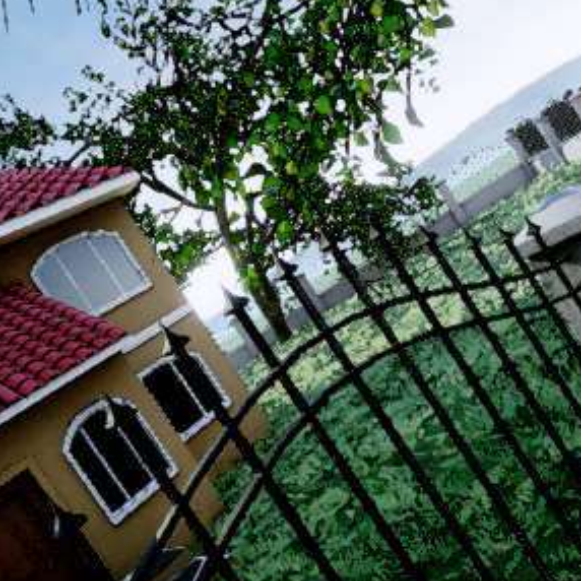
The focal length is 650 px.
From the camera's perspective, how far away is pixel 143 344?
1296 centimetres

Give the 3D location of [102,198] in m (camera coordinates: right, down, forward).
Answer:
(-3.88, -1.84, 13.25)

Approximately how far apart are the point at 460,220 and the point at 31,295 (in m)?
23.1

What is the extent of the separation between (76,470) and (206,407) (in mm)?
4440

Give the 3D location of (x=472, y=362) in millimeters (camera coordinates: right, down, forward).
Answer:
(2737, 1142, 10043)

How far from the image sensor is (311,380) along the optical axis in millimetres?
16406

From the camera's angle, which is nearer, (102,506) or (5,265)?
(102,506)

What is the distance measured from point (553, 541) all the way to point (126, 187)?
432 inches

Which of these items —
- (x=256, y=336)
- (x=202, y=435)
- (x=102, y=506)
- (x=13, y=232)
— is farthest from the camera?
(x=202, y=435)

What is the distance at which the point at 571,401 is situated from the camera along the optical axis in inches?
98.1

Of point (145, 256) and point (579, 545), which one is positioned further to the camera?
point (145, 256)

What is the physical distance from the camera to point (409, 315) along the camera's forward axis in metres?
17.2

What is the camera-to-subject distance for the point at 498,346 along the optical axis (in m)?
2.32

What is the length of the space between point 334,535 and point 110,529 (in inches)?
152

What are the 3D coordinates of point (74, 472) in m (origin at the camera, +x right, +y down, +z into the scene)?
(-3.17, 2.66, 9.09)

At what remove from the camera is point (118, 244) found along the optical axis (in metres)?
13.5

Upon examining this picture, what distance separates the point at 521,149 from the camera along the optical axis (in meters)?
30.2

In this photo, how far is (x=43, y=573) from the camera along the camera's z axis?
8400 millimetres

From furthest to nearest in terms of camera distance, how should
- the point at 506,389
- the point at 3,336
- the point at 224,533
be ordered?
the point at 3,336 > the point at 506,389 > the point at 224,533

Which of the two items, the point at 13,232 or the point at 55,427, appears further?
the point at 13,232

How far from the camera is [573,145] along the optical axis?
25.7 m

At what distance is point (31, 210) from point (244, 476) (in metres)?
6.53

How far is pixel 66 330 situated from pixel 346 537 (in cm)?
568
